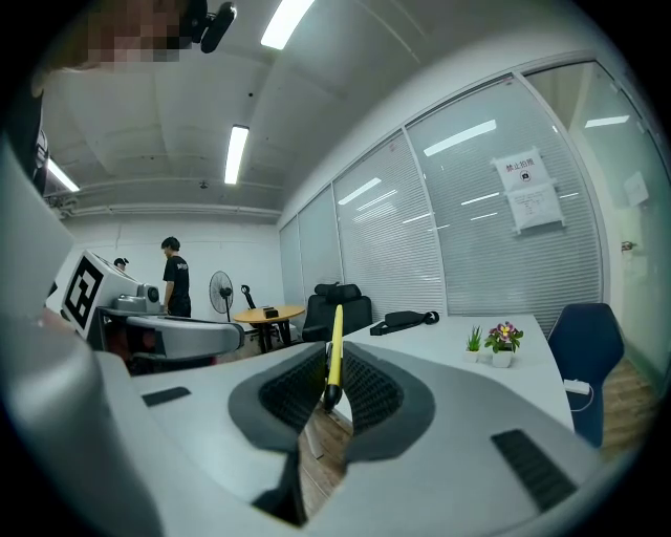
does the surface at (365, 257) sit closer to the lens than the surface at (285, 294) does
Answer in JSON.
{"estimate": true}
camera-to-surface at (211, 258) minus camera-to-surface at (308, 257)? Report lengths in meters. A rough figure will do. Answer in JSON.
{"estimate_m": 0.4}
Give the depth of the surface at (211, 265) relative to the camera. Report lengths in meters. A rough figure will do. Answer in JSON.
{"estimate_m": 2.9}
